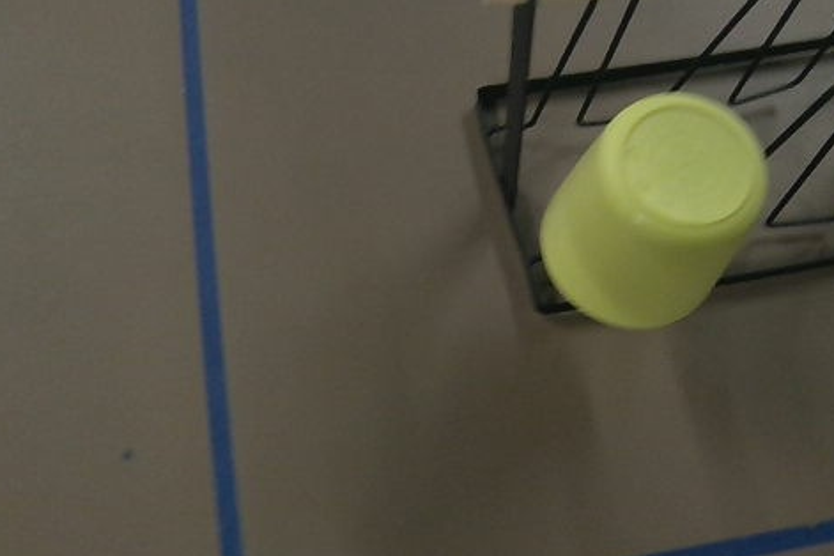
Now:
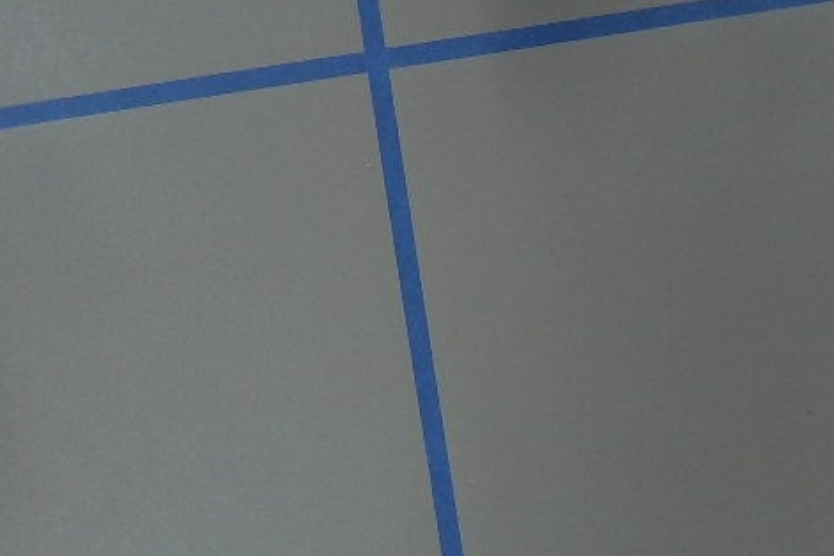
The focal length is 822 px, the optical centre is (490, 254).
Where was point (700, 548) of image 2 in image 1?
out of view
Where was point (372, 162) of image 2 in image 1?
out of view
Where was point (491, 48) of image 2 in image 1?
out of view
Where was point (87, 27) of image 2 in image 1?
out of view
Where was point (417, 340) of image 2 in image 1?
out of view
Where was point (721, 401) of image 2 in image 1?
out of view
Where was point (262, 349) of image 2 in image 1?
out of view
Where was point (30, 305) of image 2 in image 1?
out of view
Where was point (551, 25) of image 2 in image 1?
out of view
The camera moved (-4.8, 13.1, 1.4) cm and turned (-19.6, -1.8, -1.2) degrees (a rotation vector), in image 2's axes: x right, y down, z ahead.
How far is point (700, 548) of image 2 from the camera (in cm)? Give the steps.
Same point in image 1: out of view, so can't triangulate
Depth by eye ≈ 38.8 cm
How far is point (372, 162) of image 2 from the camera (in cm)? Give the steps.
Same point in image 1: out of view, so can't triangulate
Depth by eye ≈ 38.9 cm
